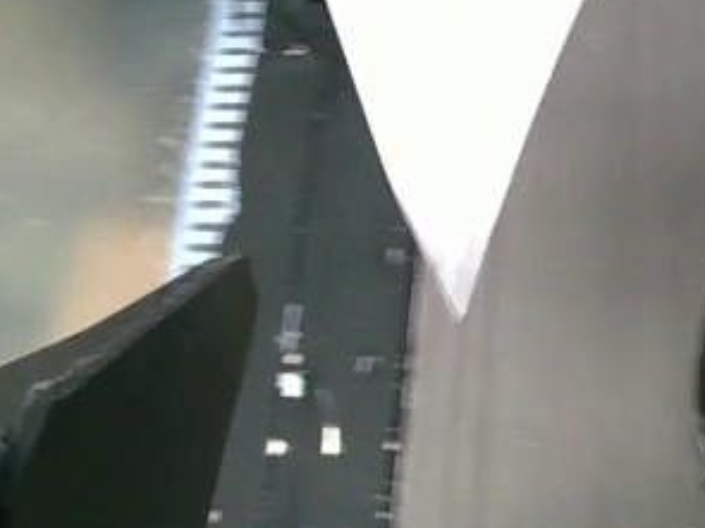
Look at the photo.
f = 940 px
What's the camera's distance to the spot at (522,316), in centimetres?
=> ~43.9 centimetres
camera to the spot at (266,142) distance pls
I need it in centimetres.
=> ~49.7 centimetres
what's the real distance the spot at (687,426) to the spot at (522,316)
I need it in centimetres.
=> ~8.9 centimetres
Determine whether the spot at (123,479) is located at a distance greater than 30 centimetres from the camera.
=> Nope
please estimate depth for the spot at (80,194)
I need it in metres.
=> ~0.526 metres
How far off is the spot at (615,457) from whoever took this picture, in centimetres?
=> ~41.2 centimetres
